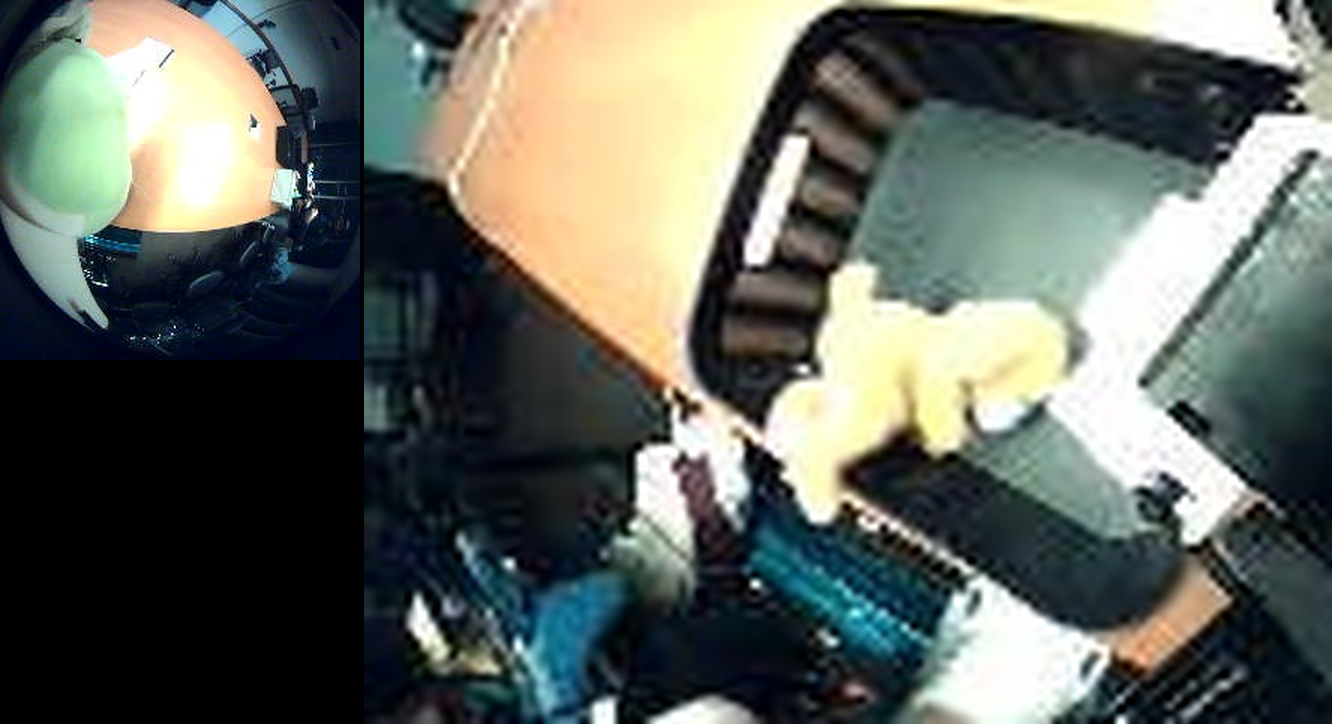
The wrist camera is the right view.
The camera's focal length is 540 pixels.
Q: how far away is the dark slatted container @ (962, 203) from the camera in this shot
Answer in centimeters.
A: 42.7
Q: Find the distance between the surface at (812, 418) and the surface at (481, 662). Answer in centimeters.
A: 95.8
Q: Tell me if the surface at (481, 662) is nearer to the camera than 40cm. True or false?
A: false
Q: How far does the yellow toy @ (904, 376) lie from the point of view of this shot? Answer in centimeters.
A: 31.9
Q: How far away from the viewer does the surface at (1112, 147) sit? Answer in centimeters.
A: 35.5
